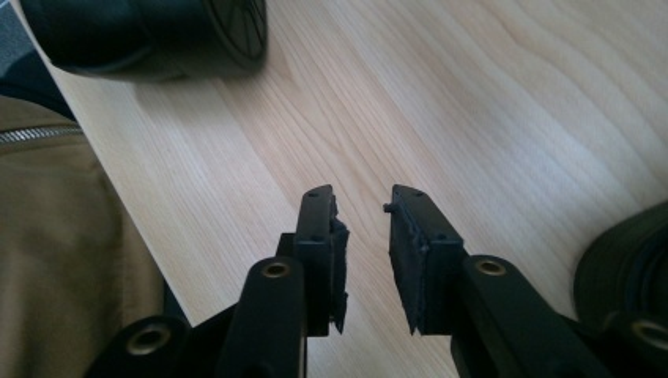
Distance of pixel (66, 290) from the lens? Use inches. 8.5 inches
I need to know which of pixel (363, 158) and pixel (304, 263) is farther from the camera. pixel (363, 158)
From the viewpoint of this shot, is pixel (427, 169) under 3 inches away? no
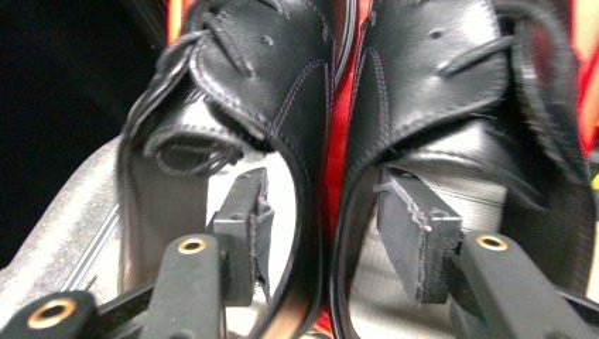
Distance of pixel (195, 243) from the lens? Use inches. 2.8 inches
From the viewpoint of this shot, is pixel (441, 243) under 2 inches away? no
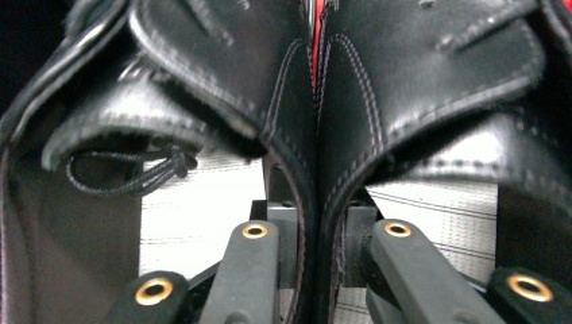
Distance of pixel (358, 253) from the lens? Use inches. 3.1 inches
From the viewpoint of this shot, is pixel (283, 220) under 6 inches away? yes
